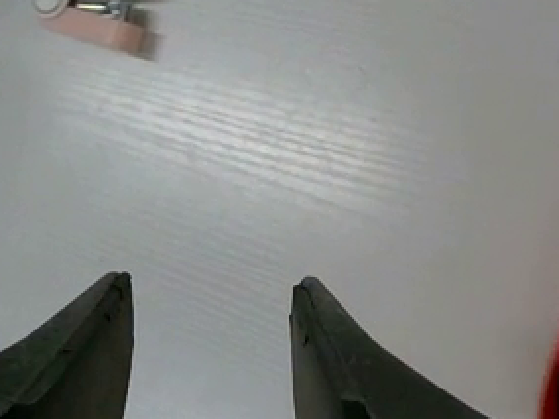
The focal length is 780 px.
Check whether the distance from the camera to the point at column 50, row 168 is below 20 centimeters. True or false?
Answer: False
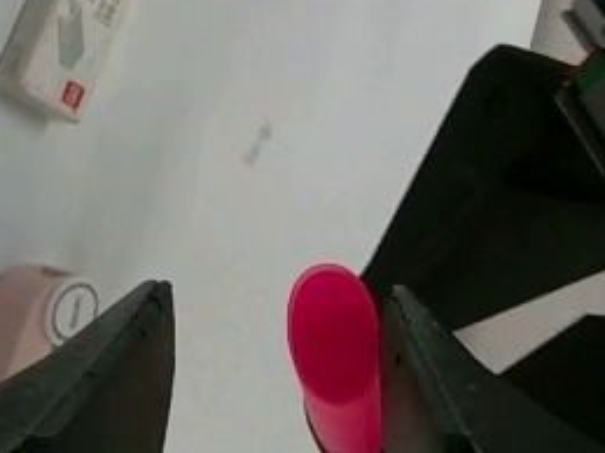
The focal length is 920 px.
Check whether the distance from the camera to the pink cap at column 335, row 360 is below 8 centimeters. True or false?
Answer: False
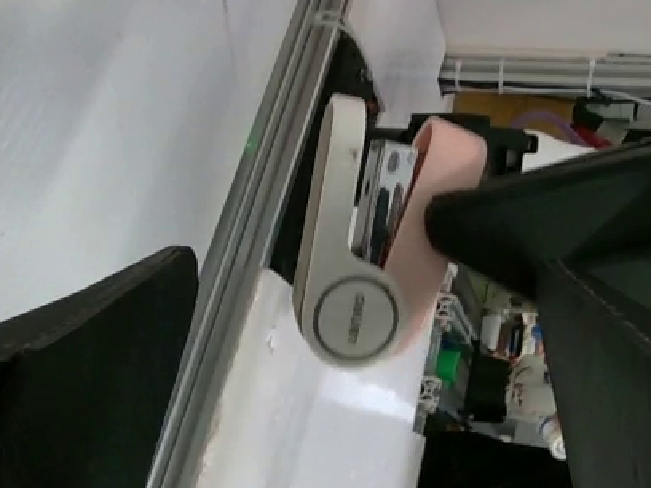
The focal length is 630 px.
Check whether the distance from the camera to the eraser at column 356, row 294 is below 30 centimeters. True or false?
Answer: True
